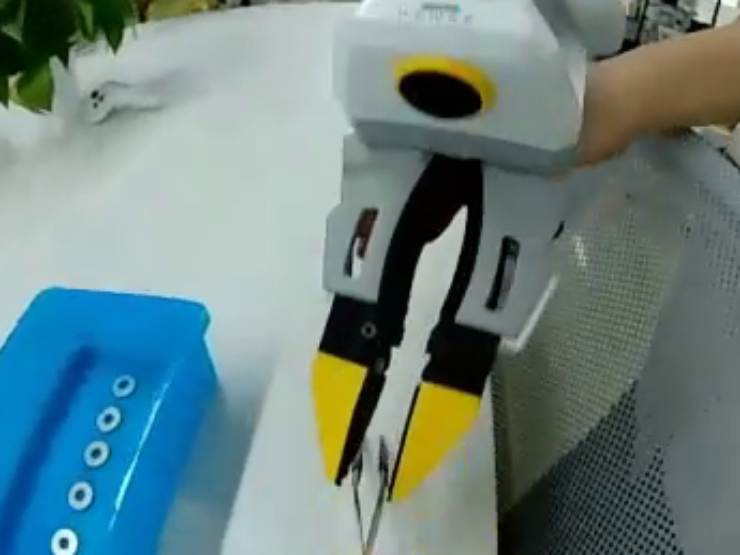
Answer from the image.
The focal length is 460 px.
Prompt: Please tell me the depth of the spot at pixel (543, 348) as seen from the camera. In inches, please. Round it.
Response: 10 inches

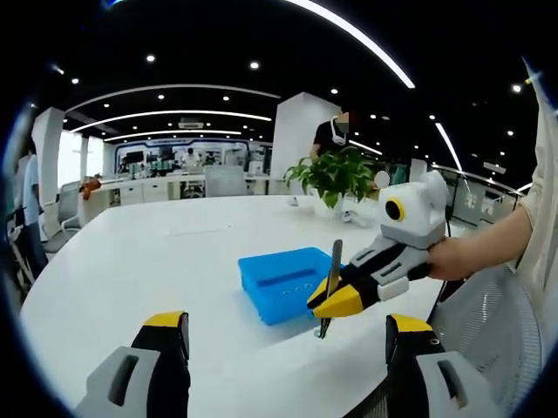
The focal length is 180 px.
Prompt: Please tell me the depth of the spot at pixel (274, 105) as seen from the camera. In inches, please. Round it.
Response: 150 inches

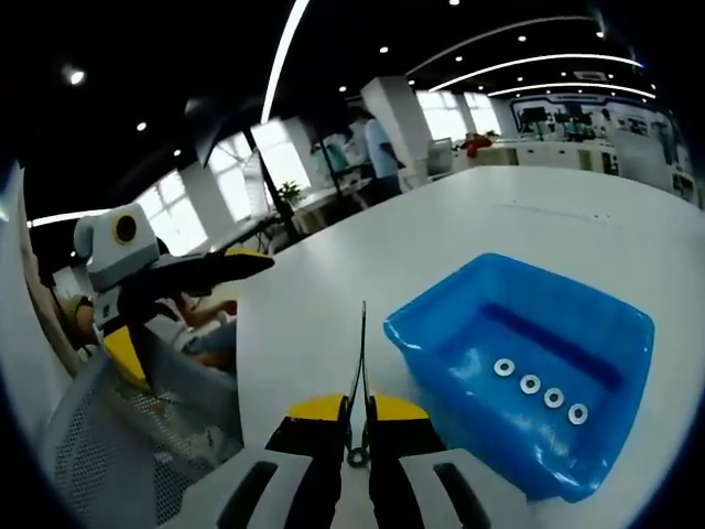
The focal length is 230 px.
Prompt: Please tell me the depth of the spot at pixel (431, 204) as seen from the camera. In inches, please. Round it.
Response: 23 inches

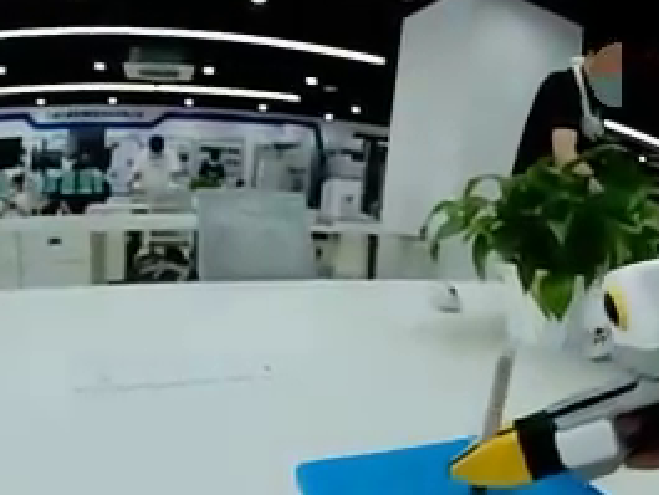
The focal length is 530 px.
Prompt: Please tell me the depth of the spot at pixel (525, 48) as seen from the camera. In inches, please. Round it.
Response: 118 inches

